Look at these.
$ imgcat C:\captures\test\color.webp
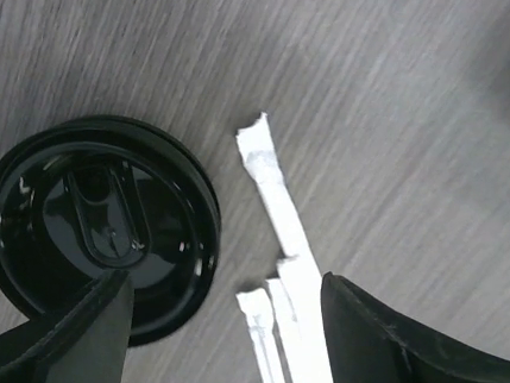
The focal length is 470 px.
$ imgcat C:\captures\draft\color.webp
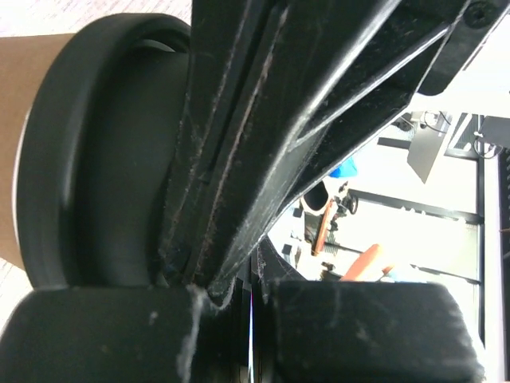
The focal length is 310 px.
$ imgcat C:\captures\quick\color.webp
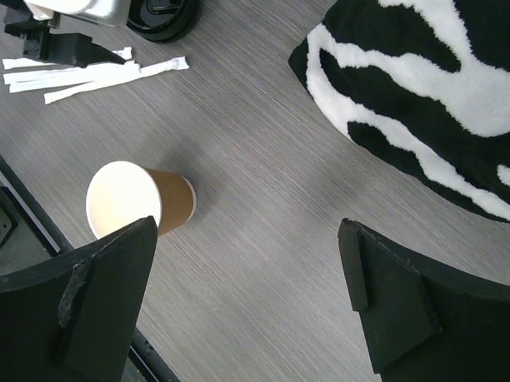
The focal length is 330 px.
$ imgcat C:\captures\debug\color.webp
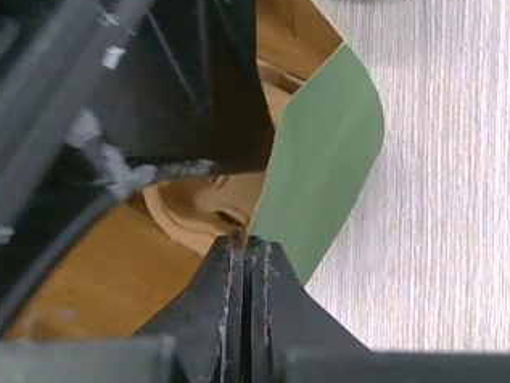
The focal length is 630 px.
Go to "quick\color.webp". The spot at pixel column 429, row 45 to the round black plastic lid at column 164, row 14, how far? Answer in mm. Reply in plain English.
Looks like 289 millimeters.

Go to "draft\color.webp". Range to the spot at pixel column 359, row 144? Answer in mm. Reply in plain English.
Estimated at 86 millimeters.

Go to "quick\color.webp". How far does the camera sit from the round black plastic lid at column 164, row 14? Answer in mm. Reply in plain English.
Estimated at 367 millimeters.

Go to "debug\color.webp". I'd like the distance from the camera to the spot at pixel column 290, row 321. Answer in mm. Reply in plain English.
Roughly 94 millimeters from the viewpoint.

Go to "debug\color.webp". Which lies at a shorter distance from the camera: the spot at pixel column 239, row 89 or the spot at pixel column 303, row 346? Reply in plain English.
The spot at pixel column 303, row 346.

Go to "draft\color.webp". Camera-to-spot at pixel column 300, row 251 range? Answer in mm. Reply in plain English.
The camera is 1061 millimeters from the spot at pixel column 300, row 251.

